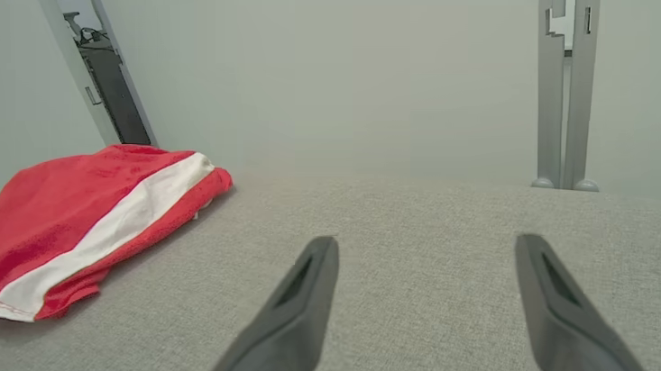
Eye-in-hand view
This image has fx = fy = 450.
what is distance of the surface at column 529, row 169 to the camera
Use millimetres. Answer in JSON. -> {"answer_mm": 701}
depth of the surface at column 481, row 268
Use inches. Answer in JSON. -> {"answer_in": 12.1}
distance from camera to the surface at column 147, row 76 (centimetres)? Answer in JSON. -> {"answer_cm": 114.4}
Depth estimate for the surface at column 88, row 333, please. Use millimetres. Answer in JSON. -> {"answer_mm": 360}
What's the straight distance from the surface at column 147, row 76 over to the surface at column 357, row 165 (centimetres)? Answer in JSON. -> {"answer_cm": 57.7}
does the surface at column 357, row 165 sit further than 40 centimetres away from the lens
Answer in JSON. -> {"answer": true}
